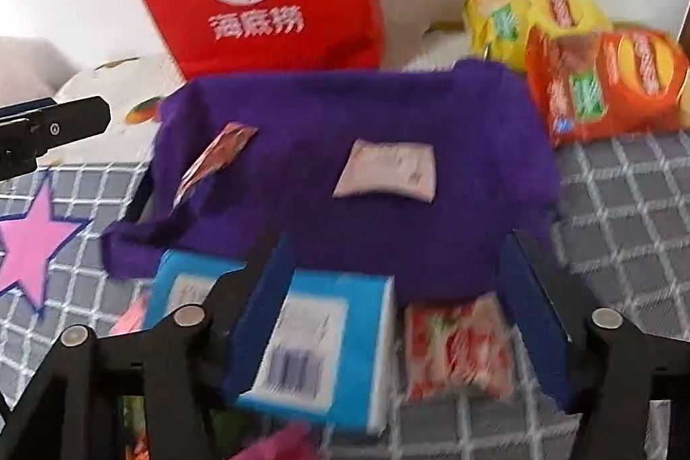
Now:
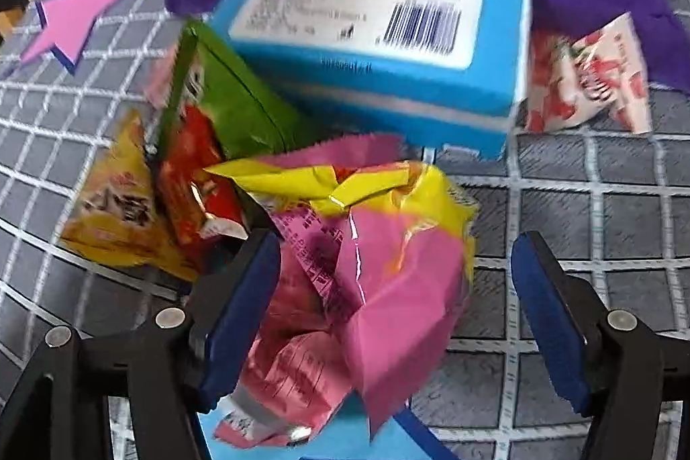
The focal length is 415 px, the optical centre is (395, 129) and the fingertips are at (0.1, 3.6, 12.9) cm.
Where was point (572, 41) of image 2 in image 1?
[447, 313]
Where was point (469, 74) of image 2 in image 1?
[331, 414]
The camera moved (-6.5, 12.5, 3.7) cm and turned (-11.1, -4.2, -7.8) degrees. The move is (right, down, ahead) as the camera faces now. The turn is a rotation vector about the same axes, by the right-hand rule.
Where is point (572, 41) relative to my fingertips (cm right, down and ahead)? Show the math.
In image 1: (447, 313)
Lens distortion: too large to triangulate
Depth by eye ≈ 22.4 cm
Right of the camera ≈ 10.4 cm
Down from the camera ≈ -5.2 cm
Offset = (right, down, depth) - fingertips = (10.4, -5.2, 22.4) - (0.1, 3.6, 12.9) = (10.3, -8.8, 9.5) cm
Is that point where the fingertips would close? no
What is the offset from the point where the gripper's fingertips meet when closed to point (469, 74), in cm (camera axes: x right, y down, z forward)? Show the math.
In image 1: (331, 414)
Lens distortion: too large to triangulate
Depth by eye ≈ 16.1 cm
Right of the camera = (x - centre x) * depth / focal length = (469 - 395) * 16.1 / 415 = 2.9 cm
Down from the camera = (y - centre y) * depth / focal length = (74 - 129) * 16.1 / 415 = -2.1 cm
Offset = (right, down, depth) - fingertips = (2.9, -2.1, 16.1) - (0.1, 3.6, 12.9) = (2.8, -5.7, 3.2) cm
Is that point where the fingertips would close? no
